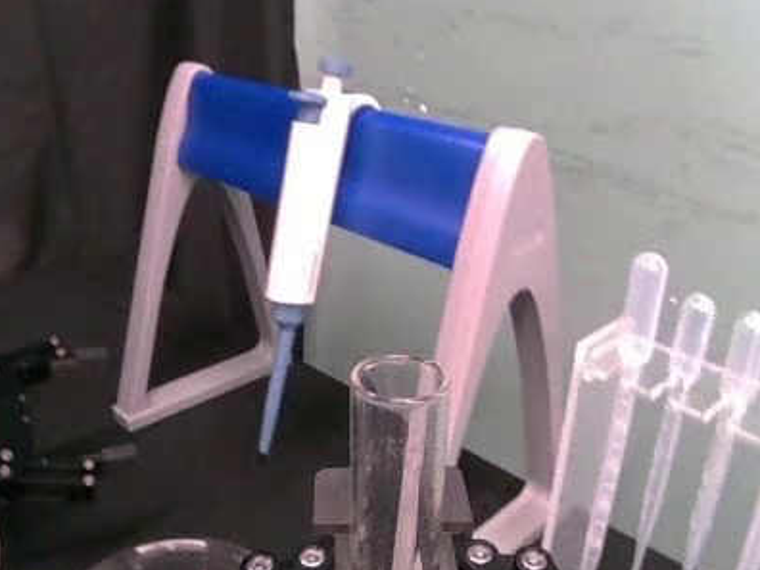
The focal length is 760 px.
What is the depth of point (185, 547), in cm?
32.5
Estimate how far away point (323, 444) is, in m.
0.603
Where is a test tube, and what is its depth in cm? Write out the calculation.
Position in the image: (390, 427)
Opposite edges: (354, 500), (442, 500)
Span in pixels = 442 - 354 = 88 px
Actual span ≈ 1.6 cm
Distance from the camera = focal length · actual span / span in pixels = 760 · 1.6 / 88 = 13.8 cm
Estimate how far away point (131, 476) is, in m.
0.551
